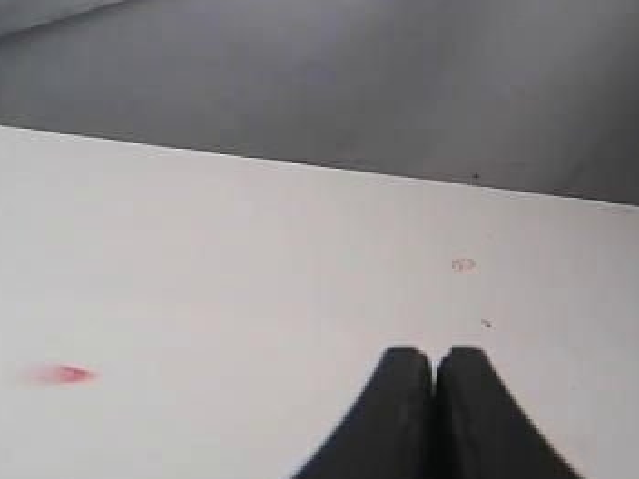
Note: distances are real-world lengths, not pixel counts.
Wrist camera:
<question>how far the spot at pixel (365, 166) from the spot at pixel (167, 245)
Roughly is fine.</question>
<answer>My estimate is 37 centimetres.</answer>
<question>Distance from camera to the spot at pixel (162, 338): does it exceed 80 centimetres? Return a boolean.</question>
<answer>False</answer>
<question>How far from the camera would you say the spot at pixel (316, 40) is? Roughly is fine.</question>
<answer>The camera is 84 centimetres from the spot at pixel (316, 40).</answer>
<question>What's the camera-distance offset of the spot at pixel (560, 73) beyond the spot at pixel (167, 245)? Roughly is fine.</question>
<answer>27 centimetres.</answer>
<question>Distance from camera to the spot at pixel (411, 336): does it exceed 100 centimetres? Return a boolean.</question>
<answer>False</answer>
